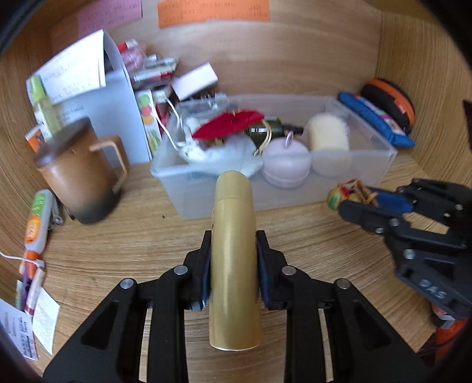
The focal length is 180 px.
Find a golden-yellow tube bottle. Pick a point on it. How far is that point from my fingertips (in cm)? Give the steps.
Where the fingertips would meet: pixel (235, 238), depth ≈ 13.1 cm
Golden-yellow tube bottle: pixel (233, 253), depth ≈ 8.1 cm
Forward = object depth - fingertip depth = 8.1 - 13.1 = -5.0 cm
Right of the fingertips ≈ -0.1 cm
Down from the fingertips ≈ -0.6 cm
Straight-line distance = sqrt(forward^2 + right^2 + down^2) = sqrt((-5.0)^2 + (-0.1)^2 + (-0.6)^2) = 5.0 cm
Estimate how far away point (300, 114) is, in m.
0.268
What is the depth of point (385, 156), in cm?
14.6
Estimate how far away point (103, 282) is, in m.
0.134
